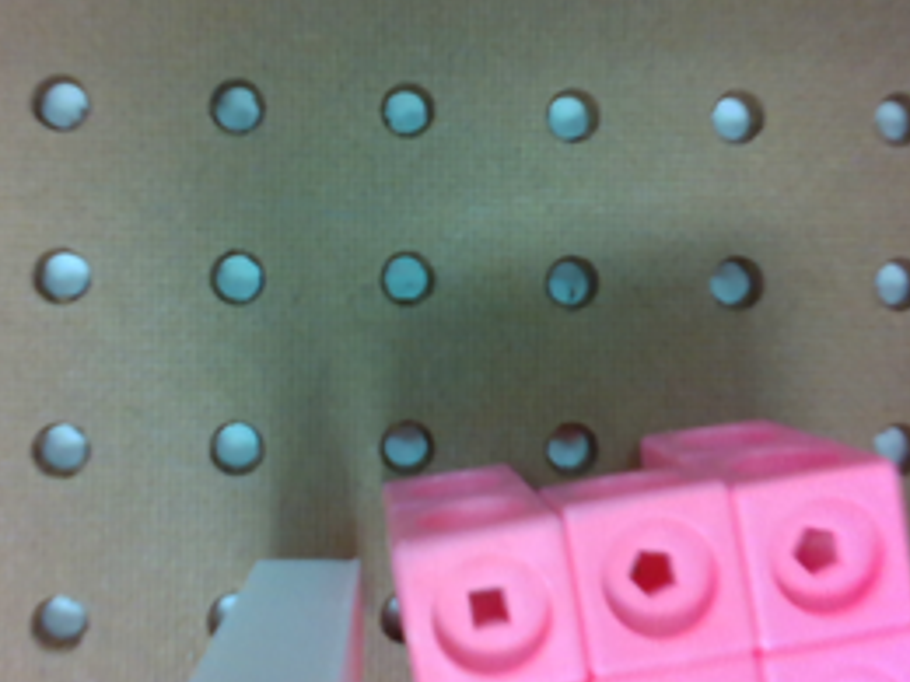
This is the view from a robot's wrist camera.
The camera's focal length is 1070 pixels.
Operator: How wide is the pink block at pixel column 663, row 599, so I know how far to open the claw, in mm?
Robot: 19 millimetres
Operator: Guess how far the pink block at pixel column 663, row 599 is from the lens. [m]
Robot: 0.124 metres
